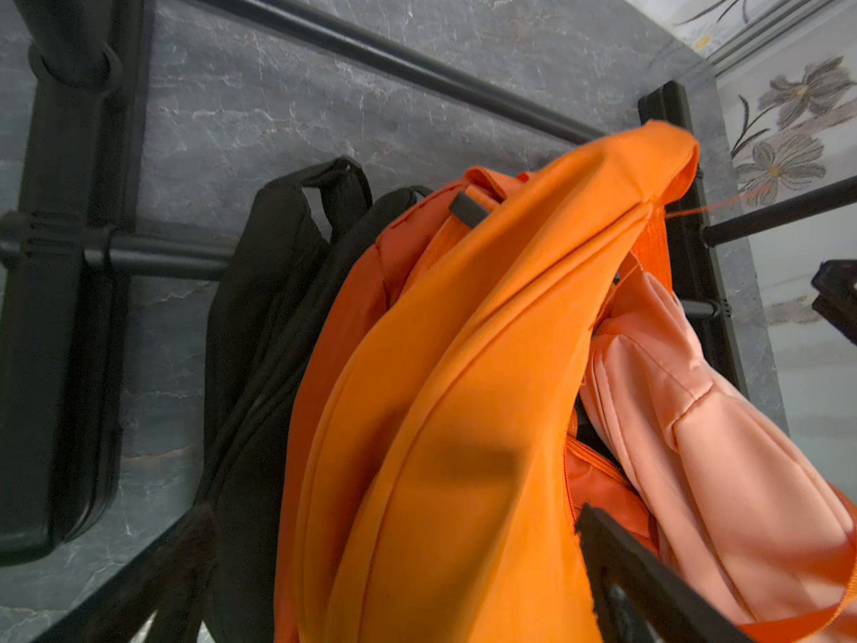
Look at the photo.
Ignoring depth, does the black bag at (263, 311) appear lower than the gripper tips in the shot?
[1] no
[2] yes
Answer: 1
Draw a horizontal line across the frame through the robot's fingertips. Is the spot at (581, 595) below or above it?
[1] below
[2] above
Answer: 1
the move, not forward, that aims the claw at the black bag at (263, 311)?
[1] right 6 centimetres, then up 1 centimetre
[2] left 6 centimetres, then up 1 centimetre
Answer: 2
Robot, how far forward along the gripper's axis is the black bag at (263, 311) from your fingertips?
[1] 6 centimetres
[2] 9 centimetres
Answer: 2
